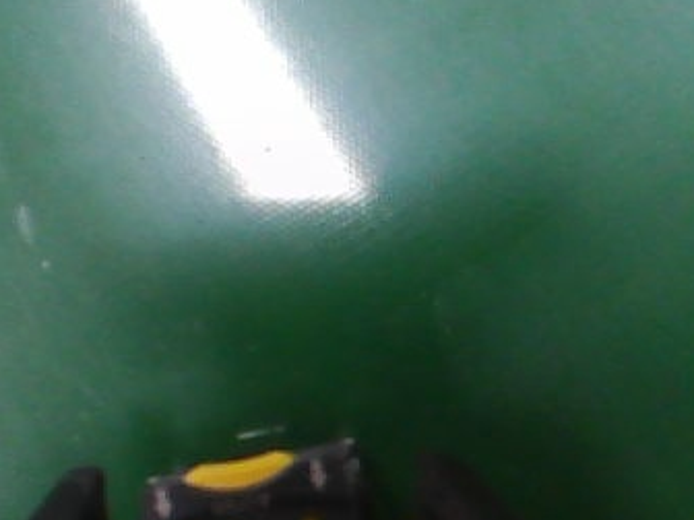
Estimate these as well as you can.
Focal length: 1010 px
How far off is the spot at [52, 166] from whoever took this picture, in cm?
About 15.3 cm.
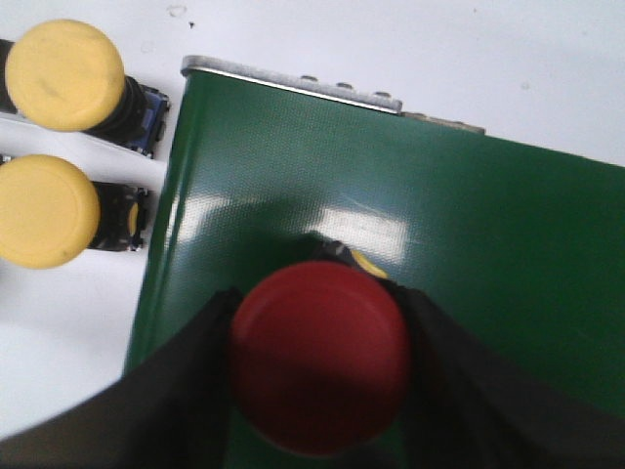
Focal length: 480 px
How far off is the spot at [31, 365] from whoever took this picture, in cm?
About 22.9 cm.
